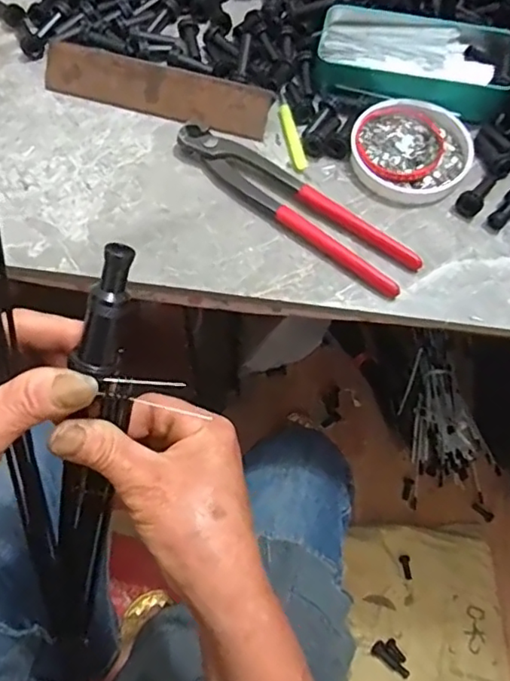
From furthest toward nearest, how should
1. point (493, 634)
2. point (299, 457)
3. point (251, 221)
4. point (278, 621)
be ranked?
point (493, 634), point (299, 457), point (251, 221), point (278, 621)

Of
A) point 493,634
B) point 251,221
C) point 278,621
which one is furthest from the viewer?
point 493,634

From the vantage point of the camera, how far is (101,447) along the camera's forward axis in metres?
0.28

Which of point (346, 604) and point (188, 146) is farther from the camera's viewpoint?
point (346, 604)

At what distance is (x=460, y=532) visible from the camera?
3.693 feet

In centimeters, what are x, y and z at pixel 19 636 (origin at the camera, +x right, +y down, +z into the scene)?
(-18.9, 23.6, 46.4)

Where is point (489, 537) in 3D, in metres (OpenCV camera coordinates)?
(0.469, 0.393, 1.162)

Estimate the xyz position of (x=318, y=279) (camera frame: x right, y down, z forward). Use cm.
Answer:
(4.4, -4.2, 40.0)

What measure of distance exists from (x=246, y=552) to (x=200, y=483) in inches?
1.53

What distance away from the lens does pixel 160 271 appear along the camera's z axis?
402 mm

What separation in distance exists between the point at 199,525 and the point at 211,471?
0.03m

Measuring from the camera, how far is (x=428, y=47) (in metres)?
0.47

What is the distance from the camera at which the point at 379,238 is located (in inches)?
16.18

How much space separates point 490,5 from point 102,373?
1.534 ft

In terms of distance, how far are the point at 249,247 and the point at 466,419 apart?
2.790ft

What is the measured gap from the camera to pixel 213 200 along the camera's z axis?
429 millimetres

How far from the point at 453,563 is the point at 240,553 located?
92.5 cm

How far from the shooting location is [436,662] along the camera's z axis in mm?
1016

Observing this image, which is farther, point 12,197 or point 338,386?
point 338,386

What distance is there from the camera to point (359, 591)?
1.04m

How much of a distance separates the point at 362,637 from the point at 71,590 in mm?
818

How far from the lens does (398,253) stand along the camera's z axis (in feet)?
1.34

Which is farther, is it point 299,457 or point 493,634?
point 493,634
